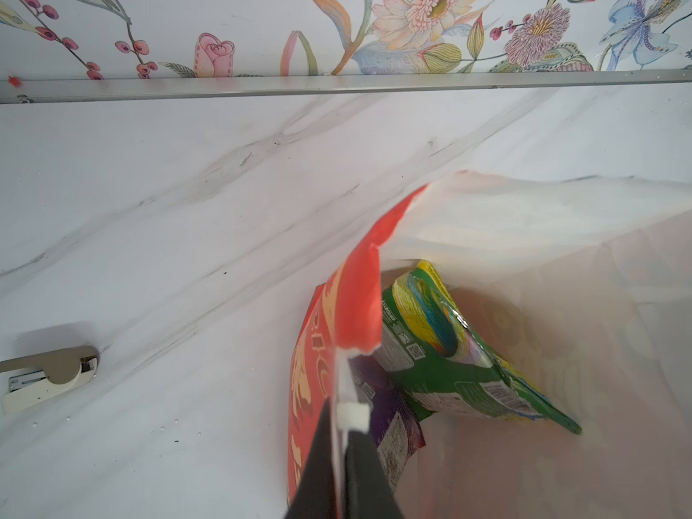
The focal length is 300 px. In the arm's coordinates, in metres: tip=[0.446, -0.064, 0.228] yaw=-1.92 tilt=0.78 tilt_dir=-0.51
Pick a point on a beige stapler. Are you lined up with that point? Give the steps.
Beige stapler: pixel (47, 379)
Going straight down, the gripper lands at: (310, 368)
Offset right in the image: about -0.216 m
Offset up in the image: about -0.004 m
Image right, in the arm's axes = (cos(yaw), sin(yaw)) = (cos(-1.92), sin(-1.92)) = (-0.342, -0.940)
Image up, in the arm's axes = (-sin(yaw), cos(yaw)) = (0.940, -0.342)
Move = offset right * image right + offset up * image up = -0.216 * (-0.342, -0.940) + (-0.004) * (0.940, -0.342) = (0.070, 0.204) m
Goal = tip + move = (0.446, -0.064) + (0.070, 0.204) = (0.516, 0.140) m
Distance to move = sqrt(0.070^2 + 0.204^2) = 0.216 m
Lined up (within 0.02 m)? 0.216 >= 0.02, so no
